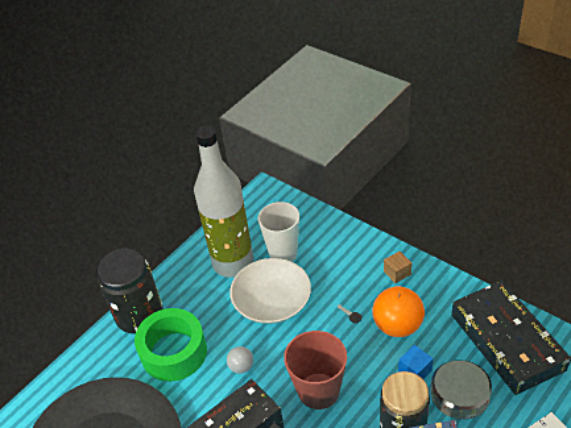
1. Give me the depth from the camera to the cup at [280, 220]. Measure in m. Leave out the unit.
1.34
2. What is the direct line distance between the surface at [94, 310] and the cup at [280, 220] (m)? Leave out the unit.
1.29
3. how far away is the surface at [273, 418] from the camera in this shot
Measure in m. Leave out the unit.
1.07
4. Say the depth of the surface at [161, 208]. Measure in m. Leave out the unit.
2.73
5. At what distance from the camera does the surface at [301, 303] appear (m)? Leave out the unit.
1.26
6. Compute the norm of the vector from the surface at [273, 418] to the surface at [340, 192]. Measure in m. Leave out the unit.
1.57
